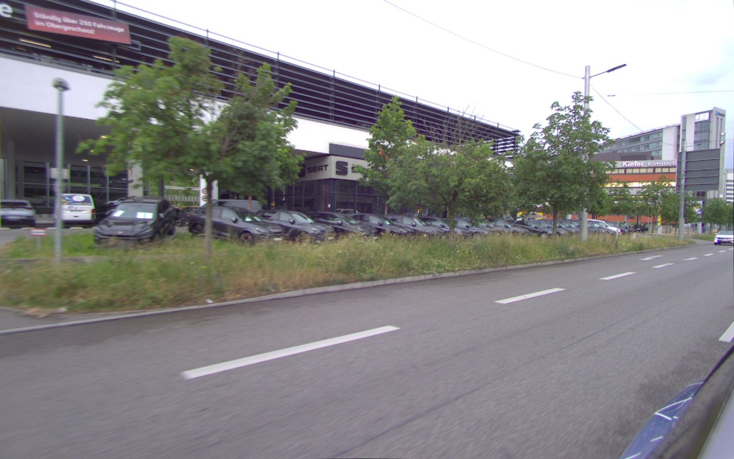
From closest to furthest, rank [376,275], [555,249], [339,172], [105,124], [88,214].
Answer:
[105,124] → [376,275] → [555,249] → [88,214] → [339,172]

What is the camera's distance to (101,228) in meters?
12.4

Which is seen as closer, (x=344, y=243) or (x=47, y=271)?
(x=47, y=271)

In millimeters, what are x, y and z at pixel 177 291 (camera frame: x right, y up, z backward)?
(-3598, -1243, -7388)

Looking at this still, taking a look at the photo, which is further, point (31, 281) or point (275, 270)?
point (275, 270)

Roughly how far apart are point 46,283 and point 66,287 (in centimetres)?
31

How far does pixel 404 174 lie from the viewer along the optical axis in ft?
43.8

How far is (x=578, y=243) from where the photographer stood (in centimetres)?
2231

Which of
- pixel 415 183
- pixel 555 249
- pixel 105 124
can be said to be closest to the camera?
pixel 105 124

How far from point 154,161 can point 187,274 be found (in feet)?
7.42

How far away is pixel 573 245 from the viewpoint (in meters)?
20.8

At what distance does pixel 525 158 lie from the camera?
1960 cm

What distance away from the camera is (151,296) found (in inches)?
284

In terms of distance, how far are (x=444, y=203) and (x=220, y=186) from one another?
9033 mm

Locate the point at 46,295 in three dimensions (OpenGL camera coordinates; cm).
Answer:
(-557, -120, -671)

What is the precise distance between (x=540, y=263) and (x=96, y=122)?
51.2 ft

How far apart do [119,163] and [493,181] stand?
1125cm

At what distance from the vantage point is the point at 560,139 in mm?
20125

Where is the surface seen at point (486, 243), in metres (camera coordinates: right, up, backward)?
(4.69, -0.65, -14.27)

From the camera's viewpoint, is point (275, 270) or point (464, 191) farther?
point (464, 191)

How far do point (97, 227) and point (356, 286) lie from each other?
928cm

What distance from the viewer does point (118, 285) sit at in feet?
23.1

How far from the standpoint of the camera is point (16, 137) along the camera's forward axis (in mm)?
27866
